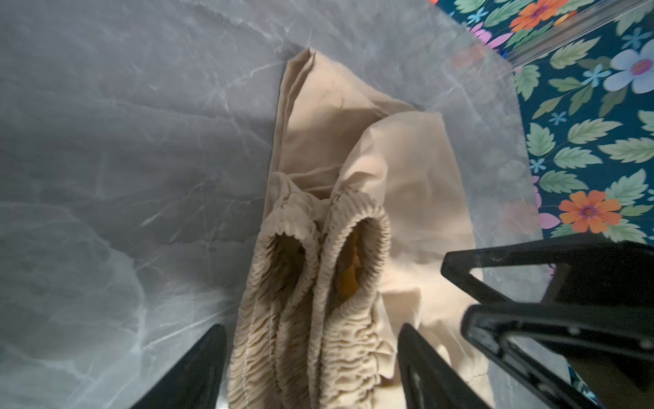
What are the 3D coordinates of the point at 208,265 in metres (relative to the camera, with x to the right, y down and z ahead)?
(-0.067, 0.035, 0.145)

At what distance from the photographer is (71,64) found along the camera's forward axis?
122mm

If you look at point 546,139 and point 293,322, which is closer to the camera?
point 293,322

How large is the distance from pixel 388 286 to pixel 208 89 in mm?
190

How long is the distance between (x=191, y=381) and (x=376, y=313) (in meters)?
0.09

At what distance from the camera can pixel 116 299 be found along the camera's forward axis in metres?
0.12

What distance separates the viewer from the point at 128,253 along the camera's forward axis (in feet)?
0.41

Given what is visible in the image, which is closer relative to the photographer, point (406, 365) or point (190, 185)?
point (406, 365)

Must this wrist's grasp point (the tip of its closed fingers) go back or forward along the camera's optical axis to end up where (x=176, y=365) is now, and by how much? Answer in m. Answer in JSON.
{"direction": "back", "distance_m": 0.023}

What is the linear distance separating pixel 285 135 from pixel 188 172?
72 millimetres

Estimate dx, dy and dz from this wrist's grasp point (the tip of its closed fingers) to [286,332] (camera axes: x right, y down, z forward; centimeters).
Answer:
(-1.4, 1.3, 3.1)

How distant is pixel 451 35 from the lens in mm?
384

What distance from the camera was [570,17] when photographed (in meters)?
0.48

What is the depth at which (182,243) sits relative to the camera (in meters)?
0.14

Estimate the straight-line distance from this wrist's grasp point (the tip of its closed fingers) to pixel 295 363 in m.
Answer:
0.05

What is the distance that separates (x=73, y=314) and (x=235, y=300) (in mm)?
77

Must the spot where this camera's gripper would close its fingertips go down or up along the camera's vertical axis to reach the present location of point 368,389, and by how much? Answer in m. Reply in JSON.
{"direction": "down", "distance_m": 0.038}

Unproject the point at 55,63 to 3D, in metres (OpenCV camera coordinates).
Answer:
(-0.135, -0.071, 0.119)

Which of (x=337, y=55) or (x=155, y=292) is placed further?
(x=337, y=55)

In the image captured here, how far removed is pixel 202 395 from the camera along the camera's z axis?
0.249ft

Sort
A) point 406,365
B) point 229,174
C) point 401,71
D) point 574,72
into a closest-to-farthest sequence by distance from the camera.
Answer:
1. point 406,365
2. point 229,174
3. point 401,71
4. point 574,72

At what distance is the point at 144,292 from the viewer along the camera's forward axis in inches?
4.99

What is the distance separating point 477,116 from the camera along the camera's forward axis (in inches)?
15.76

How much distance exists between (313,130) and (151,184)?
0.380ft

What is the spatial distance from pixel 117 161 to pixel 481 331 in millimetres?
196

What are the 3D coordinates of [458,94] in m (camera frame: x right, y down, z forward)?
(0.237, -0.171, 0.372)

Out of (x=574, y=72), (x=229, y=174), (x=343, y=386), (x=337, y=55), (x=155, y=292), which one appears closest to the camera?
(x=343, y=386)
